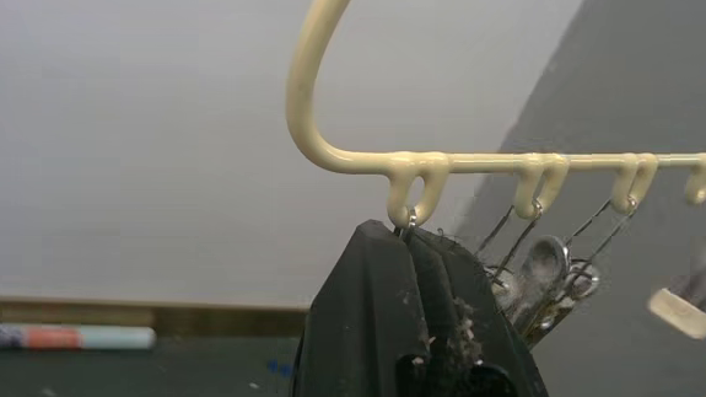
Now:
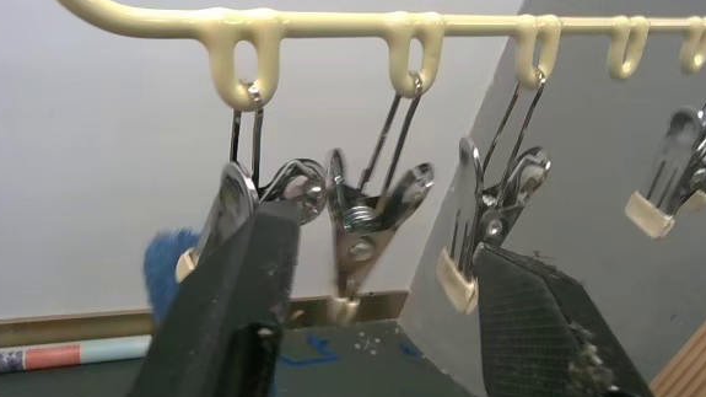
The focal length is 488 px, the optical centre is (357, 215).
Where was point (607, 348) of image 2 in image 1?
on the gripper
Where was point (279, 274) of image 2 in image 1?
on the gripper
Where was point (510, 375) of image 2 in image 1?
on the gripper
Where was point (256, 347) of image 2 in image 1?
on the gripper
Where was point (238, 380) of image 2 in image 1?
on the gripper
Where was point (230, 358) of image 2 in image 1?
on the gripper
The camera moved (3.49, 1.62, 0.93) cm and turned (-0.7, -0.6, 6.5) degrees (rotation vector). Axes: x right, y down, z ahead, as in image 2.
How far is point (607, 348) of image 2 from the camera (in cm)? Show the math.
In image 1: it moves with the camera, so can't triangulate
Estimated depth ≈ 6.9 cm
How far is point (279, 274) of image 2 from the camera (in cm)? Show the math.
In image 1: it moves with the camera, so can't triangulate
Estimated depth ≈ 7.5 cm
